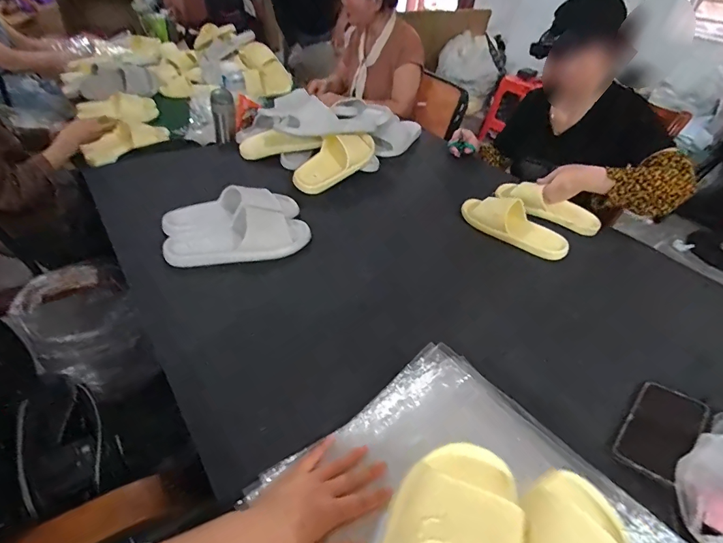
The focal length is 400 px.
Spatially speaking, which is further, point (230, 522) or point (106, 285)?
point (106, 285)

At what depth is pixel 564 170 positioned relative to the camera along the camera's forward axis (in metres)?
0.960

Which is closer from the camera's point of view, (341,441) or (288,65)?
(341,441)

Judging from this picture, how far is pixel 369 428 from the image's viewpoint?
502 millimetres

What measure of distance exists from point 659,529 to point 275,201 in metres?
0.786

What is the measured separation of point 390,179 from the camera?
1077mm

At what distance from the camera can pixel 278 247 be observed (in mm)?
770

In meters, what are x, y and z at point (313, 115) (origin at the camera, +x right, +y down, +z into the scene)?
(-0.134, -0.435, 1.119)

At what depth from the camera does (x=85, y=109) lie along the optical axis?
4.681 ft

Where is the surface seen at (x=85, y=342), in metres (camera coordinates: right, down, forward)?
(-0.558, 0.144, 0.812)

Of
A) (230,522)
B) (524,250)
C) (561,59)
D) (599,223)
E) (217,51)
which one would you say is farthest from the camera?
(217,51)

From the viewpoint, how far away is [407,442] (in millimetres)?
484

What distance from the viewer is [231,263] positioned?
0.758m

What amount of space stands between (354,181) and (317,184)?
0.367ft

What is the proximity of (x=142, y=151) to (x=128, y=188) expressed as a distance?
14.2cm

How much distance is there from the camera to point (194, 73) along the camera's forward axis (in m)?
2.018

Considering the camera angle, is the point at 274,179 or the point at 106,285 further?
the point at 274,179

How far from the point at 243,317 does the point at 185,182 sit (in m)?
0.496

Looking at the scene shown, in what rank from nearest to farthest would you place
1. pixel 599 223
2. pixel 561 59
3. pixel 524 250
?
pixel 524 250 → pixel 599 223 → pixel 561 59

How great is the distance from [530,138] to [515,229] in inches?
24.65

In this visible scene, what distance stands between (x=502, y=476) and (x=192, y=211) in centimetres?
73.0

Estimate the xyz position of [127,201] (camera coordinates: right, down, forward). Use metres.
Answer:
(-0.630, -0.187, 1.082)

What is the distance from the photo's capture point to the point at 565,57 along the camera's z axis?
1129 millimetres
